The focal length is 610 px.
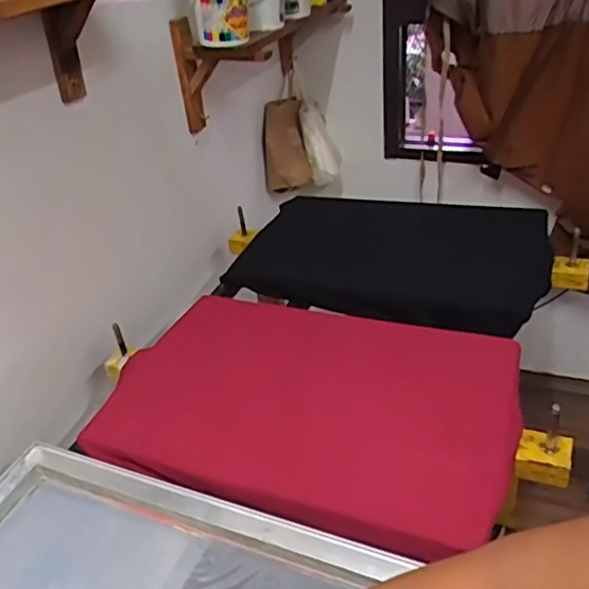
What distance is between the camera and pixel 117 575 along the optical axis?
0.741 meters

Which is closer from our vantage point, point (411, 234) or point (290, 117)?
point (411, 234)

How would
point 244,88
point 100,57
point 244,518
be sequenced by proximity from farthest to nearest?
point 244,88
point 100,57
point 244,518

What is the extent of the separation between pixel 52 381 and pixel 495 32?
136.8 centimetres

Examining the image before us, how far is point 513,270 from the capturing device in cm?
120.6

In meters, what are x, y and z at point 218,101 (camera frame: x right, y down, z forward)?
(-0.182, -0.461, 1.447)

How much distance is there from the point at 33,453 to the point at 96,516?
152mm

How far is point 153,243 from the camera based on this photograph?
1.450 metres

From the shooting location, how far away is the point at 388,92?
1.757 metres

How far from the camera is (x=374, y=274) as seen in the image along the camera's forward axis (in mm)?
1318

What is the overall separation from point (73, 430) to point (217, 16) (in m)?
0.855

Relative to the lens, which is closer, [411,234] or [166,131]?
[411,234]

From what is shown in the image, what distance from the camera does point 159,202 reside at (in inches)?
55.83

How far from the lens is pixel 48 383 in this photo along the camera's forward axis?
4.544 feet

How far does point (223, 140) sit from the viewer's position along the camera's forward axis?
148.8 centimetres

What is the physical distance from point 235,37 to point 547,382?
5.121ft

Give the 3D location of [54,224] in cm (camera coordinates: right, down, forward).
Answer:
(-53.9, -15.8, 135.8)

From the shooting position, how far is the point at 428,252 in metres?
1.227

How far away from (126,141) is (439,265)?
71.9 centimetres

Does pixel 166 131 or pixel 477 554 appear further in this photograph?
pixel 166 131

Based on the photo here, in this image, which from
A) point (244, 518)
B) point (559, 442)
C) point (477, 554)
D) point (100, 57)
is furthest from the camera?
point (100, 57)

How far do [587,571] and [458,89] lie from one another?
1.436 m

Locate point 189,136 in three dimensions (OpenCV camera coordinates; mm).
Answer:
(-246, -370, 1418)
